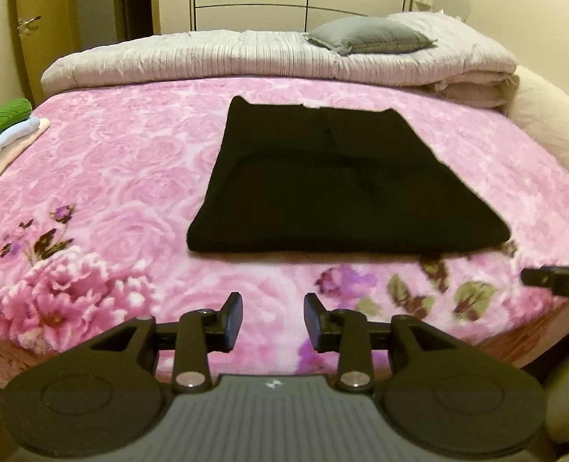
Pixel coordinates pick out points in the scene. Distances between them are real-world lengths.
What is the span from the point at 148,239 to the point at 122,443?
282 millimetres

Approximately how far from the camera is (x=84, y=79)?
68.5cm

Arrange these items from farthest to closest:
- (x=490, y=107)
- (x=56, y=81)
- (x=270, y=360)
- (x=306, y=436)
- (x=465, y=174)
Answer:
(x=490, y=107), (x=56, y=81), (x=465, y=174), (x=270, y=360), (x=306, y=436)

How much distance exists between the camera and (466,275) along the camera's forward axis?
0.928 feet

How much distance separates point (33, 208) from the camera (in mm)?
302

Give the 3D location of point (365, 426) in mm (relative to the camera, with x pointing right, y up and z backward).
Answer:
(17, -39, -45)

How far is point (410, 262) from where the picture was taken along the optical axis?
0.965 ft

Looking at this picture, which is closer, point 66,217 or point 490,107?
point 66,217

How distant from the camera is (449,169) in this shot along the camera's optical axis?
0.422 m

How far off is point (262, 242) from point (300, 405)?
23.0 centimetres

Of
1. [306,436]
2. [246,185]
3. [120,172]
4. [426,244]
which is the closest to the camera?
[306,436]

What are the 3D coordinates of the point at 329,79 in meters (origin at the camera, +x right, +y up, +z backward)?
(0.148, 0.484, -0.804)

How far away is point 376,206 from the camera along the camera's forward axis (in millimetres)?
332

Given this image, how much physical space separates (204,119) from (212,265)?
0.389 m

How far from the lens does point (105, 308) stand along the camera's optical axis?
0.219 meters

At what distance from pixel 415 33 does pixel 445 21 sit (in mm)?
424

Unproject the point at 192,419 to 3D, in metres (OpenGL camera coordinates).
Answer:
(-0.018, -0.039, -0.046)

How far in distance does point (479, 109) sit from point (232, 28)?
1802 mm

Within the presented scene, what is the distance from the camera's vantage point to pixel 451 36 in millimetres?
782

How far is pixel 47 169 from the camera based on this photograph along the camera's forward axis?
0.383 metres

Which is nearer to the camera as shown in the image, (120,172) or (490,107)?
(120,172)

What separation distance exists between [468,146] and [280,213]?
581 millimetres

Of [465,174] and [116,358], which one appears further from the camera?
[465,174]
